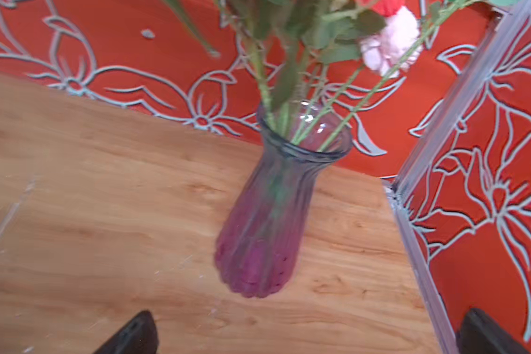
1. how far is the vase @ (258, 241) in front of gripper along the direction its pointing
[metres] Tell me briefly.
0.210 m from the fingertips.
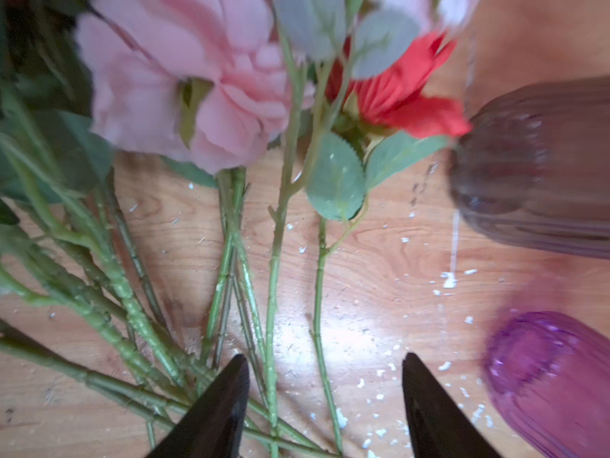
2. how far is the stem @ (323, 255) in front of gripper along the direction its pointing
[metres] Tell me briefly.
0.080 m from the fingertips.
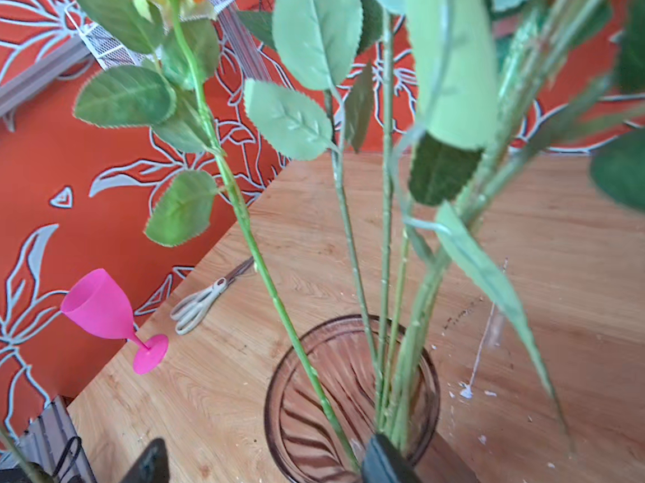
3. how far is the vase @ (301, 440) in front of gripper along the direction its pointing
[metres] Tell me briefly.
0.082 m from the fingertips.
